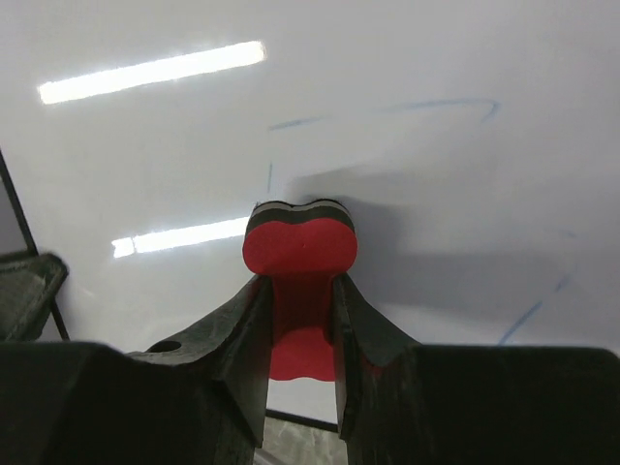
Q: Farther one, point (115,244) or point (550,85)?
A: point (115,244)
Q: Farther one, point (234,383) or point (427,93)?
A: point (427,93)
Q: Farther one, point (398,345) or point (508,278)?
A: point (508,278)
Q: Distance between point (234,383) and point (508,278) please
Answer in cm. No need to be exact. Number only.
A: 12
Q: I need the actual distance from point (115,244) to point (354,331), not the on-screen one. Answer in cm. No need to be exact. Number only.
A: 16
